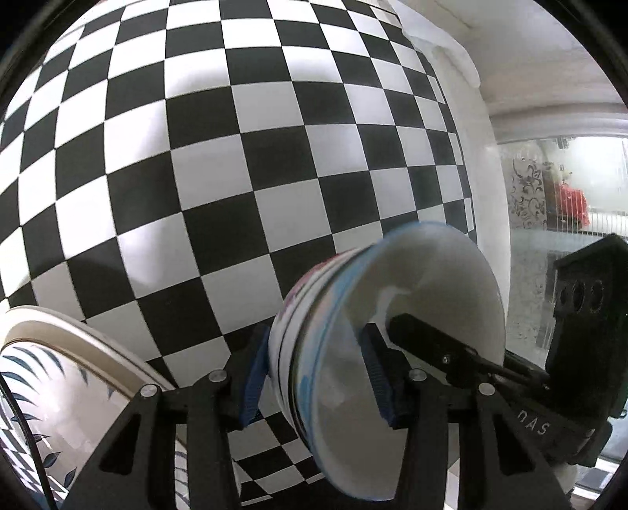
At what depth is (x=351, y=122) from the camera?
0.16 m

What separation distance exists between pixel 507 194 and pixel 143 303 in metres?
0.57

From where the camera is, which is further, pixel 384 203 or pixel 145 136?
pixel 384 203

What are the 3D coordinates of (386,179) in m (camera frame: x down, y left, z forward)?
(-0.069, -0.058, 0.183)

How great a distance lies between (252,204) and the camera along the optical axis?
5.68 inches

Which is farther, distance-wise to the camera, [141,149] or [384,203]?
[384,203]

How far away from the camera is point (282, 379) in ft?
0.30

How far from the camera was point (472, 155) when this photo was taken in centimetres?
23.6

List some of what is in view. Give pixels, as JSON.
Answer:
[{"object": "leaf-patterned plate", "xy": [59, 385]}]

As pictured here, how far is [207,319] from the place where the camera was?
141 millimetres

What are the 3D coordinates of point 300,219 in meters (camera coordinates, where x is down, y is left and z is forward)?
(-0.030, 0.010, 0.158)

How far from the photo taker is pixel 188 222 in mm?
129

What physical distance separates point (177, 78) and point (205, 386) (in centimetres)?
18.2

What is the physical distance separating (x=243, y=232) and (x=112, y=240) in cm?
8.8

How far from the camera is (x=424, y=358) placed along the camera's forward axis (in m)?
0.14

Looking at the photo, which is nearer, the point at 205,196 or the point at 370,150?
the point at 205,196

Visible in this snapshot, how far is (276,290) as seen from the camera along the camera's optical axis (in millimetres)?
158

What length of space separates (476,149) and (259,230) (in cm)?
29.9
